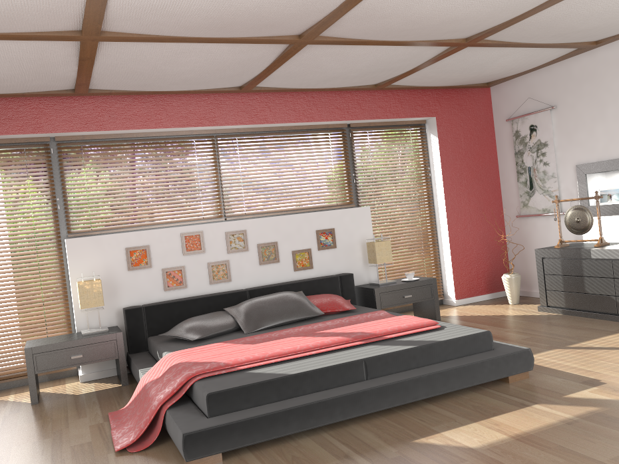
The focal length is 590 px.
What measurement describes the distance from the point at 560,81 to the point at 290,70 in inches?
114

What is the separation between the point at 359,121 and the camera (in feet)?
20.3

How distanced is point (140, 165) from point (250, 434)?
3.27m

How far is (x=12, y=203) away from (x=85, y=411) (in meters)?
2.02

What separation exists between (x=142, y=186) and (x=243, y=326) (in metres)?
1.73

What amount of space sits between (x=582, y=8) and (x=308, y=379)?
3055 mm

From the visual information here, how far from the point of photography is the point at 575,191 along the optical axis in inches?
231

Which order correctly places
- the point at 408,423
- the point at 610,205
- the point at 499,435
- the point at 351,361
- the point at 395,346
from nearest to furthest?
1. the point at 499,435
2. the point at 408,423
3. the point at 351,361
4. the point at 395,346
5. the point at 610,205

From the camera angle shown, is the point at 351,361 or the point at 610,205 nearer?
the point at 351,361

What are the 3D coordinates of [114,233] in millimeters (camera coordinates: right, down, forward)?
(-1767, 15, 5332)

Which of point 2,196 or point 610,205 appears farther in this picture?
point 610,205

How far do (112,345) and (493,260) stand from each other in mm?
4283

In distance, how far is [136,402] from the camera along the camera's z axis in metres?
3.77

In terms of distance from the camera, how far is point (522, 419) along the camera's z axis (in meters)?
3.01

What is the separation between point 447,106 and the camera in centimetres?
657

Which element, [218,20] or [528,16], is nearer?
[218,20]

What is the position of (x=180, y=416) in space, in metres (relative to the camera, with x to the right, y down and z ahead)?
(-0.68, 0.97, 3.08)

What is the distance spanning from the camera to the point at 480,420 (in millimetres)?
3066

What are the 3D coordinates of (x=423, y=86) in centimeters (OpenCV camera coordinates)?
(118, -150, 608)

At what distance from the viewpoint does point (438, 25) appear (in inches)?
155

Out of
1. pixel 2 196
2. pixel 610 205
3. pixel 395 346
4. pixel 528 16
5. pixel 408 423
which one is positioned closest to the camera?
pixel 408 423

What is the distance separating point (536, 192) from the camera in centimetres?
632

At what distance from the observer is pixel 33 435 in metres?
3.63
